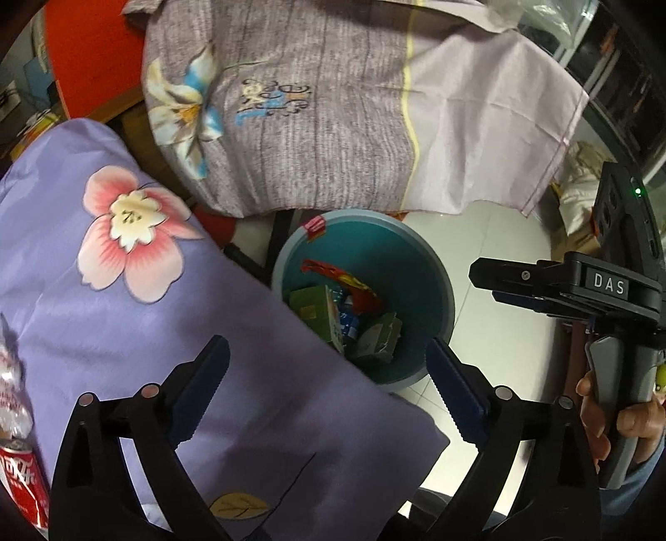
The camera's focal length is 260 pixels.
**What's the z-distance of the purple cloth at (125, 312) from the camera? Give it in millimeters. Tell me briefly.**
Around 163 millimetres.

**Which one is more distant from the lens: point (229, 251) or point (416, 365)? Tell me briefly.**
Point (229, 251) lies farther out.

**Can you tell how far point (186, 321) is from the camera? Give it in millimeters. Tell me briefly.**
I'd estimate 173 millimetres.

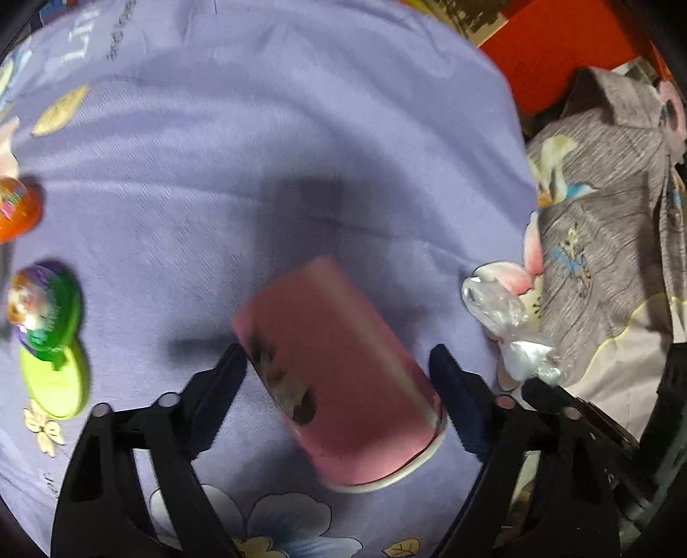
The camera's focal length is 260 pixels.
**What's the z-distance of the pink paper cup at (340, 378) from the camera? Give it in millimeters. Tell me briefly.**
Around 91 millimetres.

**Which one is more distant from the lens: the purple flowered cloth at (266, 150) or point (360, 397)? Tell me briefly.**
The purple flowered cloth at (266, 150) lies farther out.

**Can you tell how far point (415, 313) is from the camera? Give it in millimeters. Tell me briefly.**
I'd estimate 163 millimetres.

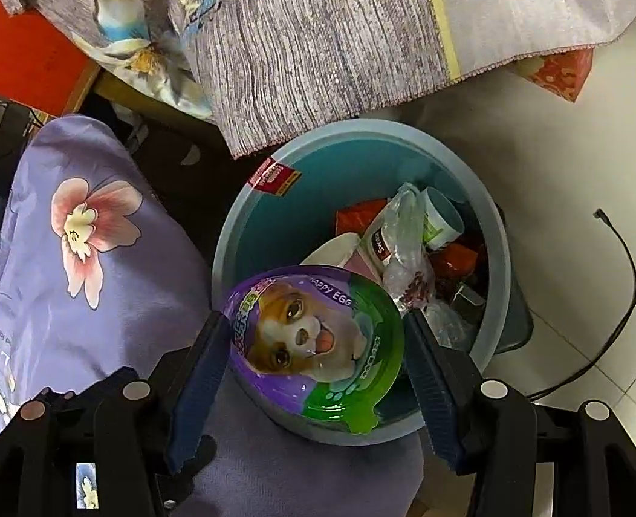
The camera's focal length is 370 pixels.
**What's the z-distance of point (154, 68) from the camera? Give it in millimeters. Tell me briefly.**
Around 424 millimetres.

**Which one is more distant from the lens: point (320, 307) or point (585, 217)? Tell me briefly.**
Point (585, 217) lies farther out.

**Can you tell how far point (228, 87) is from the camera? Give it in millimeters. Tell me briefly.**
I'd estimate 309 millimetres.

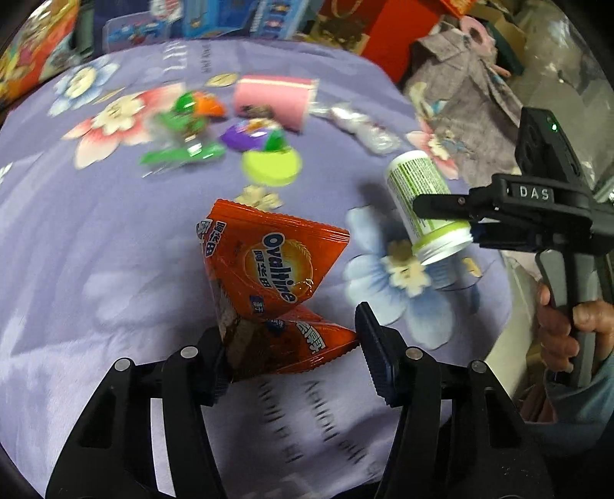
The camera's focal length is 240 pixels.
**What's the z-distance of the lime lid at (270, 166) from the camera? Give it in millimeters. Tell me briefly.**
Around 213 millimetres.

**Which one is more distant from the lens: the orange Ovaltine wrapper at (269, 269) or the purple-green capsule at (253, 134)? Tell me briefly.**
The purple-green capsule lies farther out.

**Can you tell how far the pink paper cup at (274, 99) is from the camera? Give it in millimeters. Tell me briefly.**
I'd estimate 218 millimetres.

